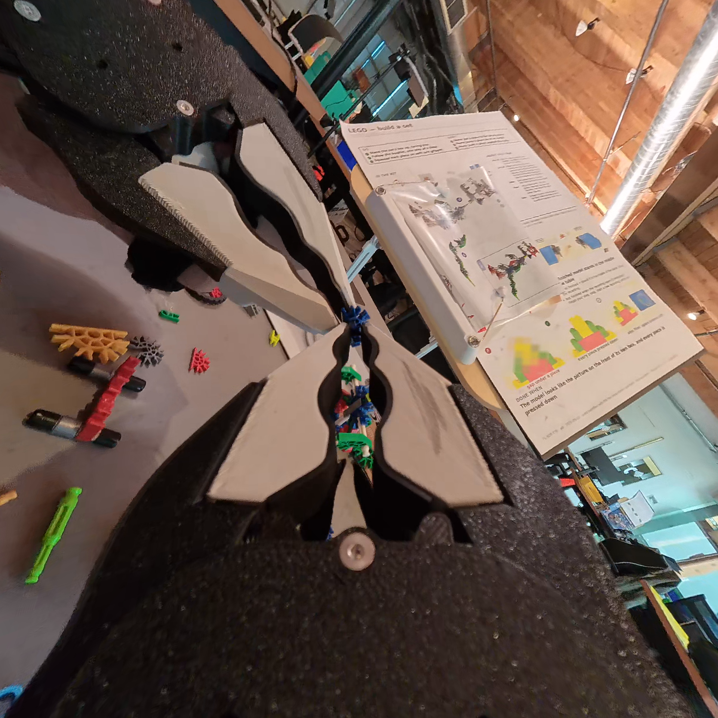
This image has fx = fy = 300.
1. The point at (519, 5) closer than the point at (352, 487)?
No
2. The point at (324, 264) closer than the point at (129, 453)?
Yes
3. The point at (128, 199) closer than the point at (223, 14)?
Yes
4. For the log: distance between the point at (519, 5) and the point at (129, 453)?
662.4 cm
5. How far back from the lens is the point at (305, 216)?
14.3 cm
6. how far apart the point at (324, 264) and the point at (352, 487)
25.0 cm
